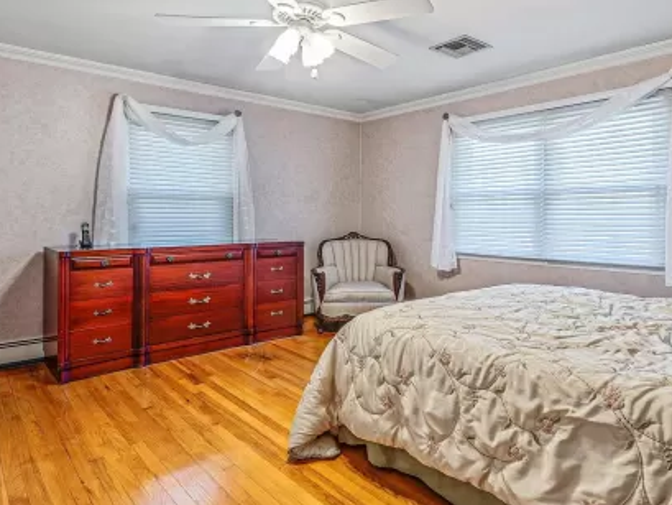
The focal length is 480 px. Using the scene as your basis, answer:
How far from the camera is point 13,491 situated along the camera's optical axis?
7.25 feet

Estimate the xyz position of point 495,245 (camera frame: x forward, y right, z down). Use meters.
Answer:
(4.30, 1.49, -0.07)

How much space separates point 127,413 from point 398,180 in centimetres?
335

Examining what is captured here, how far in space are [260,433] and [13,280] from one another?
95.7 inches

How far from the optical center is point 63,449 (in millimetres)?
2550

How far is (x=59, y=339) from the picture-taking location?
3.45 meters

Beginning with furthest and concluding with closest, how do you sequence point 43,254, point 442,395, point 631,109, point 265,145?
point 265,145, point 43,254, point 631,109, point 442,395

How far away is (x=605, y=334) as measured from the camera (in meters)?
1.97

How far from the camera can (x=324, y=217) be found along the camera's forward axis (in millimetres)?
5377

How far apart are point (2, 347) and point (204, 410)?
1896 mm

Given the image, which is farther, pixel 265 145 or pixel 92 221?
pixel 265 145

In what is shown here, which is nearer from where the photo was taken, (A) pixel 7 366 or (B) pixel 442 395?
(B) pixel 442 395

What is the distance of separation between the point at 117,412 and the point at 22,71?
103 inches

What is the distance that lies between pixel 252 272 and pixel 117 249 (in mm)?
1099

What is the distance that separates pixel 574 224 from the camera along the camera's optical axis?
12.2ft

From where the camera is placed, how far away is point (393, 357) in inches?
82.8

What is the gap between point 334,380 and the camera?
2.41 meters

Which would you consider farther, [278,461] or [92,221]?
[92,221]

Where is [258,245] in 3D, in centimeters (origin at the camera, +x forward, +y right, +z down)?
(429, -66, -8)

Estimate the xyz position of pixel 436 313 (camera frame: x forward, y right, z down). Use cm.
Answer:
(236, 51, 29)

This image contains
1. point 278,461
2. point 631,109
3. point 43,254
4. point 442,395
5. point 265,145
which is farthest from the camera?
point 265,145

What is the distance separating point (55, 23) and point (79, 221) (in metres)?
1.53

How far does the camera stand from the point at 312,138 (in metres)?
5.22
